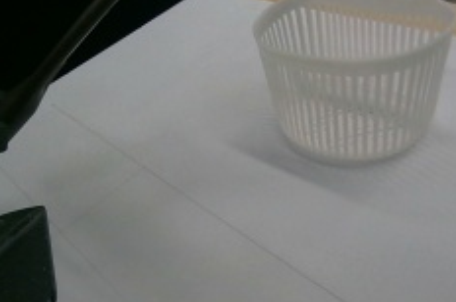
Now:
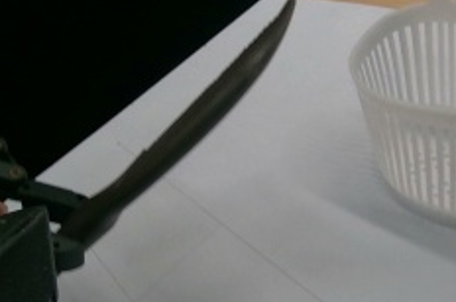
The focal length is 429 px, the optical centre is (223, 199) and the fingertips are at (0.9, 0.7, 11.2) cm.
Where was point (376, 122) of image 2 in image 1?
[273, 79]
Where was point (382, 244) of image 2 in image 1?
[275, 179]
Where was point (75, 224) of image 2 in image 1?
[1, 111]
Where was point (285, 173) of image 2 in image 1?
[202, 128]
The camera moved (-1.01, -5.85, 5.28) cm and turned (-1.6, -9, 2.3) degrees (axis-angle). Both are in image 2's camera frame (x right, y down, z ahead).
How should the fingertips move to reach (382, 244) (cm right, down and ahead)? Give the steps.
In image 1: (275, 179)
Lens distortion: small
Corrected for the turn = (275, 179) rotated by (1.6, 9, -2.3) degrees = (344, 163)
Parallax in y = 163 − 244 = -81 px
Pixels from centre = 163 − 199 = -36 px
Depth = (focal length × move down − pixels from centre × move ahead) / parallax = (429 × (-5.85) − (-36) × 5.28) / (-81) = (-2509.65 − (-190.08)) / (-81) = -2319.57 / (-81) = 28.6 cm
Right of the camera = (x − centre x) × depth / focal length = (382 − 223) × 28.6 / 429 = 10.6 cm
Down from the camera = (y − centre y) × depth / focal length = (244 − 199) × 28.6 / 429 = 3.0 cm
Offset = (right, down, depth) − fingertips = (10.6, 3.0, 28.6) − (0.9, 0.7, 11.2) = (9.7, 2.3, 17.4) cm
Would closing now pinch that exact spot? no
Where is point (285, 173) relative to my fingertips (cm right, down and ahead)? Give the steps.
In image 1: (202, 128)
Lens distortion: small
Corrected for the turn = (202, 128) rotated by (1.6, 9, -2.3) degrees = (267, 115)
Parallax in y = 115 − 173 = -58 px
Pixels from centre = 115 − 199 = -84 px
Depth = (focal length × move down − pixels from centre × move ahead) / parallax = (429 × (-5.85) − (-84) × 5.28) / (-58) = (-2509.65 − (-443.52)) / (-58) = -2066.13 / (-58) = 35.6 cm
Right of the camera = (x − centre x) × depth / focal length = (285 − 223) × 35.6 / 429 = 5.1 cm
Down from the camera = (y − centre y) × depth / focal length = (173 − 199) × 35.6 / 429 = -2.2 cm
Offset = (right, down, depth) − fingertips = (5.1, -2.2, 35.6) − (0.9, 0.7, 11.2) = (4.2, -2.9, 24.4) cm
Would closing now pinch that exact spot? no
